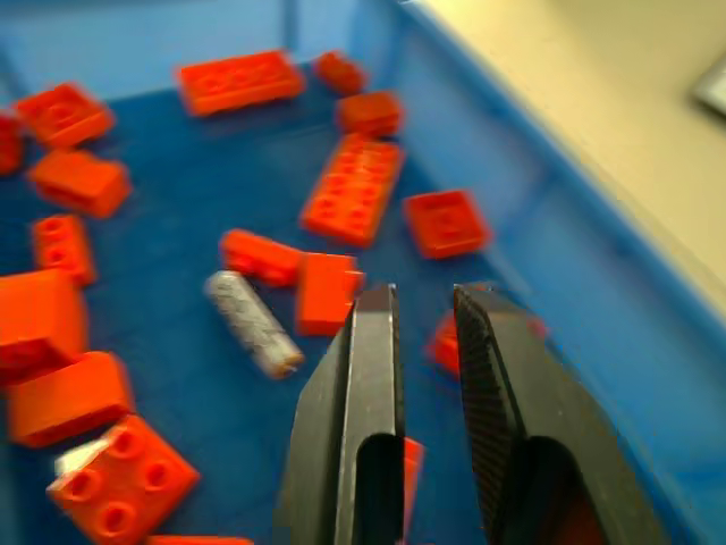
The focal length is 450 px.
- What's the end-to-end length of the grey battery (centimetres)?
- The longest side of the grey battery is approximately 5 cm.
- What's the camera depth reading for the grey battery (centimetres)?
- Relative to the camera, the grey battery sits at a depth of 17 cm.
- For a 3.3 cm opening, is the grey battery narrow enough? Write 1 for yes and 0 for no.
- 1
